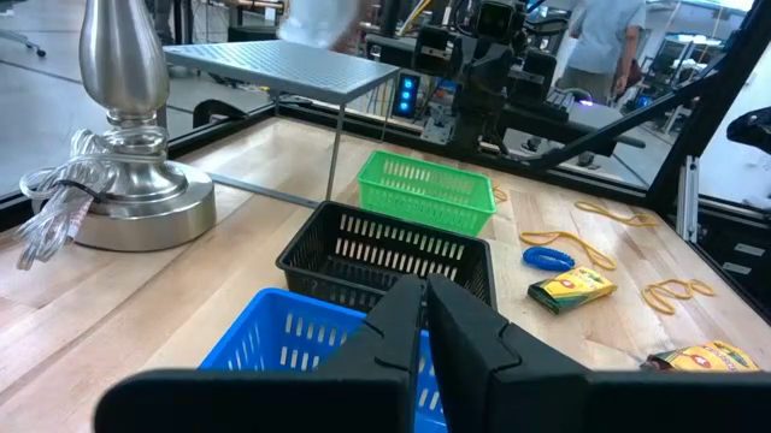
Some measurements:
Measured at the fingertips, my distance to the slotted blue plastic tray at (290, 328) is 15.3 centimeters.
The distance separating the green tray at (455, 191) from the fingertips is 40.8 centimeters.
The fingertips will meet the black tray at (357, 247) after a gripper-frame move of 4.0 centimeters to the left, 9.2 centimeters down and 23.7 centimeters forward.
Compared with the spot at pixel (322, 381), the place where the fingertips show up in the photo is higher.
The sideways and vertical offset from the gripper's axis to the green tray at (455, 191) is 7.5 centimeters to the right and 8.2 centimeters down.
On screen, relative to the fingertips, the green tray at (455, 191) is higher.
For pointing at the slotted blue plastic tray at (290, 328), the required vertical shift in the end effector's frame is down.
